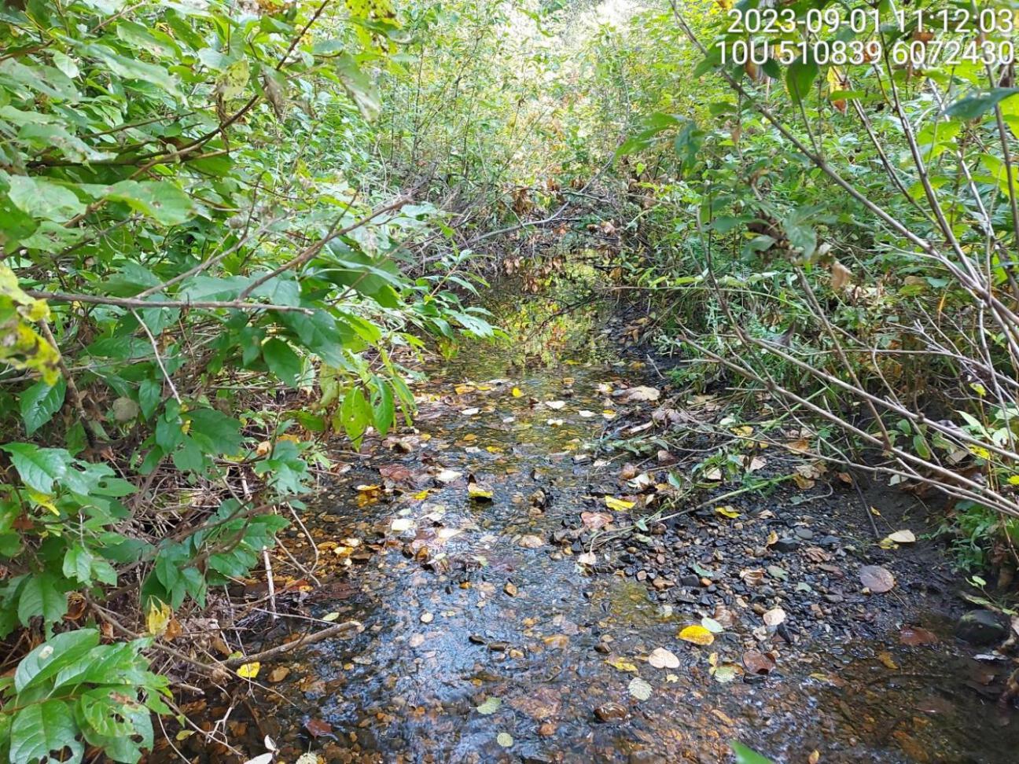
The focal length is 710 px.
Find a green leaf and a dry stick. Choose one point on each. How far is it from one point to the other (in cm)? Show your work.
Green leaf: at (154, 200), depth: about 74.9 cm
Dry stick: at (165, 302), depth: about 81.5 cm
Gap across the image: about 10.2 cm
Depth gap = 81.5 - 74.9 = 6.6 cm
Total distance = sqrt(gap across the image^2 + depth gap^2) = sqrt(10.2^2 + 6.6^2) = 12.1 cm
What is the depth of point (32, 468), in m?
0.83
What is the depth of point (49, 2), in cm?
91.8
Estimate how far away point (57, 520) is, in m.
0.93
